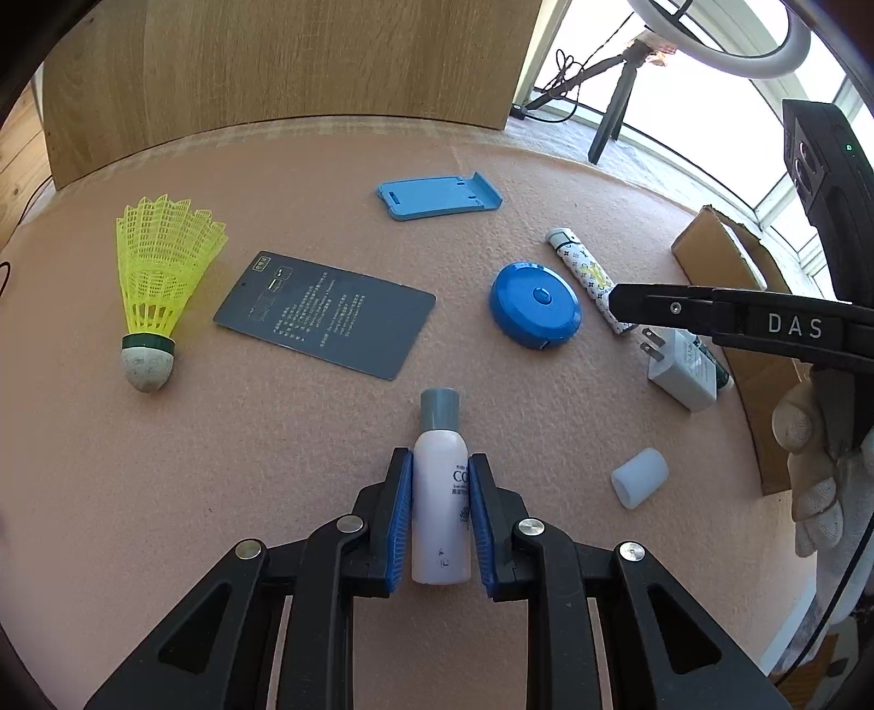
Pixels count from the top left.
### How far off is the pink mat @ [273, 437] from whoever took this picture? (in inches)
4.7 inches

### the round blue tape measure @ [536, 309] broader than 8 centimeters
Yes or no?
no

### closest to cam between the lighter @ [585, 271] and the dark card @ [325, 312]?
the dark card

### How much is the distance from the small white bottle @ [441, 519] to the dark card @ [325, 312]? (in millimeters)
103 millimeters

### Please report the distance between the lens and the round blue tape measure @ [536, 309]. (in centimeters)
15.8 centimeters

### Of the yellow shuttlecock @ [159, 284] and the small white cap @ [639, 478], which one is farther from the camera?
the small white cap

